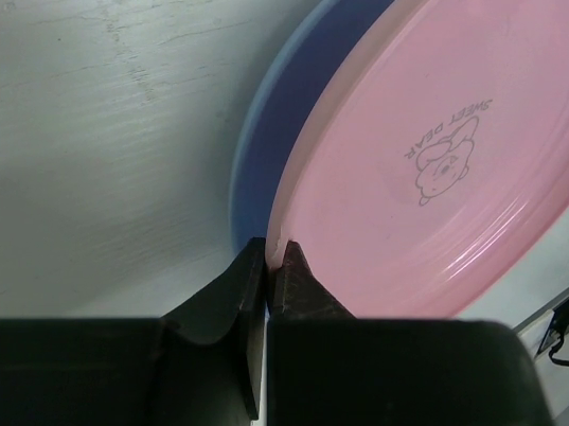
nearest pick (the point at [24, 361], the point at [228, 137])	the point at [24, 361]
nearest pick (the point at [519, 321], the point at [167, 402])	the point at [167, 402]
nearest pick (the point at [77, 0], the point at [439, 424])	the point at [439, 424]
